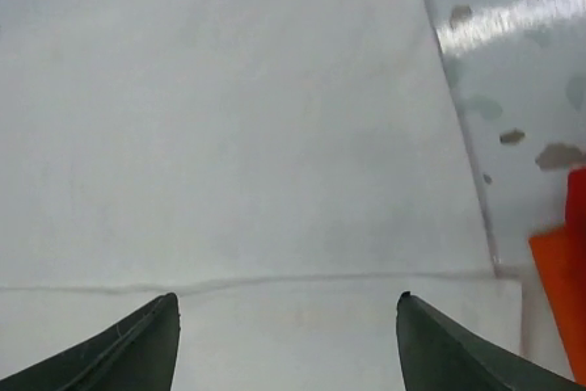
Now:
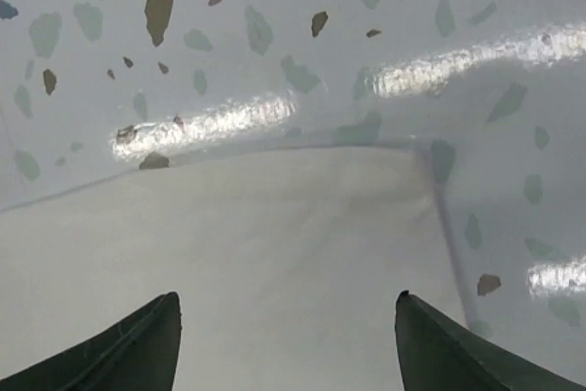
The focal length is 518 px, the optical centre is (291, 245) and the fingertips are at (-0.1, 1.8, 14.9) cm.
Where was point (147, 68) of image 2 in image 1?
out of view
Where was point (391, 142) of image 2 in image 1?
out of view
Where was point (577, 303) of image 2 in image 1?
[548, 26]
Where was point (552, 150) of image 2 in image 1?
out of view
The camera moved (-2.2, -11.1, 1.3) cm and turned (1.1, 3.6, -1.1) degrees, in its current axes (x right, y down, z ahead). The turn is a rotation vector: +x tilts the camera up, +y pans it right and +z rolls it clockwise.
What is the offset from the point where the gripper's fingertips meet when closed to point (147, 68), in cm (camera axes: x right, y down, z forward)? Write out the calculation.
Match in image 1: out of view, so can't triangulate
Depth ≈ 24.3 cm
Right of the camera = (x − centre x) × depth / focal length = (147 − 291) × 24.3 / 518 = -6.8 cm
Down from the camera = (y − centre y) × depth / focal length = (68 − 245) × 24.3 / 518 = -8.3 cm
Offset = (right, down, depth) − fingertips = (-6.8, -8.3, 24.3) − (-0.1, 1.8, 14.9) = (-6.7, -10.1, 9.4) cm
Would the fingertips close on that exact spot? no
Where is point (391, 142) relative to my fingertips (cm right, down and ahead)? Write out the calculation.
Match in image 1: out of view, so can't triangulate
Depth ≈ 21.6 cm
Right of the camera = (x − centre x) × depth / focal length = (391 − 291) × 21.6 / 518 = 4.2 cm
Down from the camera = (y − centre y) × depth / focal length = (142 − 245) × 21.6 / 518 = -4.3 cm
Offset = (right, down, depth) − fingertips = (4.2, -4.3, 21.6) − (-0.1, 1.8, 14.9) = (4.3, -6.1, 6.7) cm
Would the fingertips close on that exact spot? no
